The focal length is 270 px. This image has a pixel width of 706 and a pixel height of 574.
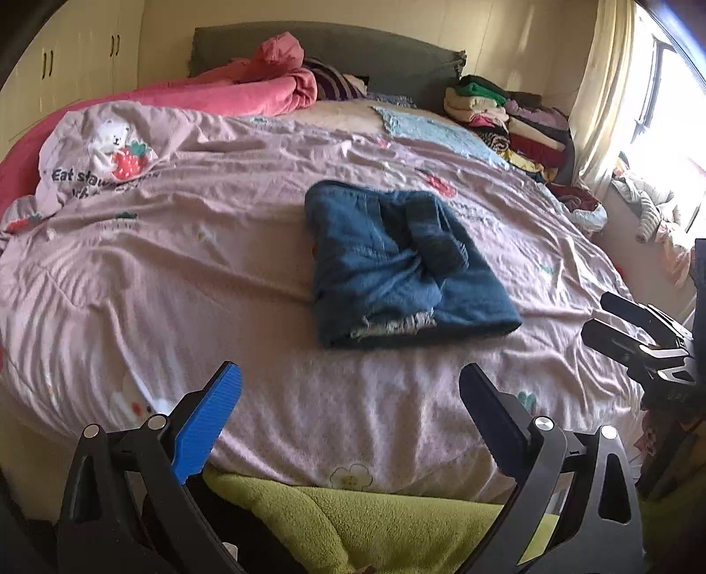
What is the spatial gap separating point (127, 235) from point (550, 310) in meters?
0.507

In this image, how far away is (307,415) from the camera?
0.171m

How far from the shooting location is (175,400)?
0.504ft

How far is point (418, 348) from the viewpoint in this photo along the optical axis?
21.3 centimetres

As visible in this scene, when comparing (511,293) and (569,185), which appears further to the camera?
(569,185)

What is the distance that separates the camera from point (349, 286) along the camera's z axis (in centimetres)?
17.9

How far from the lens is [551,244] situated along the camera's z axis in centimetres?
38.6

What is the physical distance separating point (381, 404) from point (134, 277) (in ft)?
0.789

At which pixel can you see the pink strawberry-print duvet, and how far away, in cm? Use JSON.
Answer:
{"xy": [176, 264], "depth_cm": 21.3}

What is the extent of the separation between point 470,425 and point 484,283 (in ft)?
0.456

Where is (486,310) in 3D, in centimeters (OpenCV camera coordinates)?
(12.0, 1.7, 21.7)

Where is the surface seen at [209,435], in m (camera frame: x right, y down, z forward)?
(-0.048, 0.049, 0.074)

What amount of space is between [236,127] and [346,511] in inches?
25.18

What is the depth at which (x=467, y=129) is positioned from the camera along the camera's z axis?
1442 millimetres

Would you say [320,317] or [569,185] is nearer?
[320,317]

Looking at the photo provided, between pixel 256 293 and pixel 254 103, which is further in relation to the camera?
pixel 254 103

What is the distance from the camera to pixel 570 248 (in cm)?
37.2

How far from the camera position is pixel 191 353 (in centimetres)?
17.5
